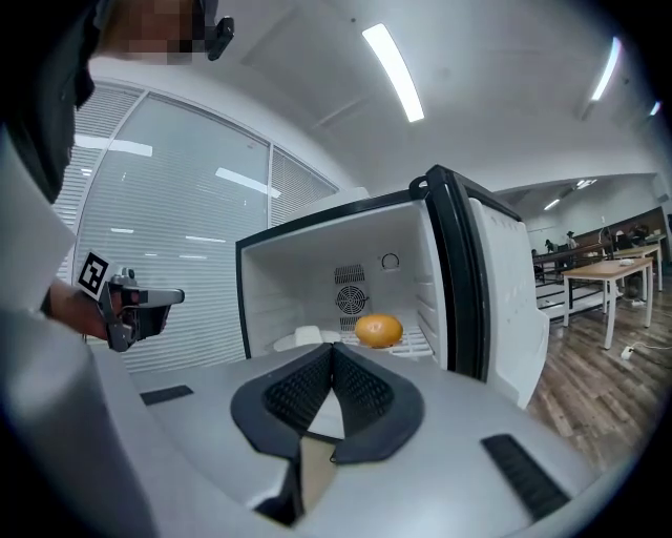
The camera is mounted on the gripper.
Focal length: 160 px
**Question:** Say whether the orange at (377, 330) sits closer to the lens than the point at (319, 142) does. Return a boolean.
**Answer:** True

